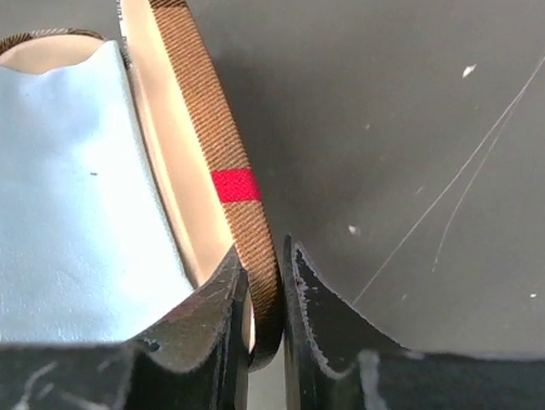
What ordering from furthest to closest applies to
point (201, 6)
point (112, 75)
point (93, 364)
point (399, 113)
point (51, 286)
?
point (201, 6)
point (399, 113)
point (112, 75)
point (51, 286)
point (93, 364)

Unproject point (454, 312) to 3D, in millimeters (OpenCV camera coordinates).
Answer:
(78, 46, 209)

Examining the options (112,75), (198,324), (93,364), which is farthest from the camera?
(112,75)

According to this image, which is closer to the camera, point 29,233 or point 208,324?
point 208,324

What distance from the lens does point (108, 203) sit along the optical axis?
0.188 m

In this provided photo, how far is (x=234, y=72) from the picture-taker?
239 mm

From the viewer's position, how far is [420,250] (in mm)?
214

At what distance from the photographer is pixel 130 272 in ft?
0.591

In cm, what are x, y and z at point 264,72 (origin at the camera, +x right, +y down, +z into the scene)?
(-0.4, -6.4, 23.6)

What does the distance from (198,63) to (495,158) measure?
14.2cm

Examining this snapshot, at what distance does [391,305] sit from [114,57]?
0.158m

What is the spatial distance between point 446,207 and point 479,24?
87 millimetres

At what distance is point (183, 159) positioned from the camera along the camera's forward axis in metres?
0.178

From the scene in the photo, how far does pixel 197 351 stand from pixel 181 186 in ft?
0.363

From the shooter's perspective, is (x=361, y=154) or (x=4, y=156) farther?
(x=361, y=154)

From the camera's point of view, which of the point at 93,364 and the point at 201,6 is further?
the point at 201,6

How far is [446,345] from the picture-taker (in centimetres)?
20.8

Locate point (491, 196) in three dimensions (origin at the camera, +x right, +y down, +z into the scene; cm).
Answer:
(9.6, -0.4, 21.1)

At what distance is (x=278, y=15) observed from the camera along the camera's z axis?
23.8 centimetres

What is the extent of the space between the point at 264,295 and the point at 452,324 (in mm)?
123

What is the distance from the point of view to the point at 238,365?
0.312ft

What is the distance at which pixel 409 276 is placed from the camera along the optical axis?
214 millimetres
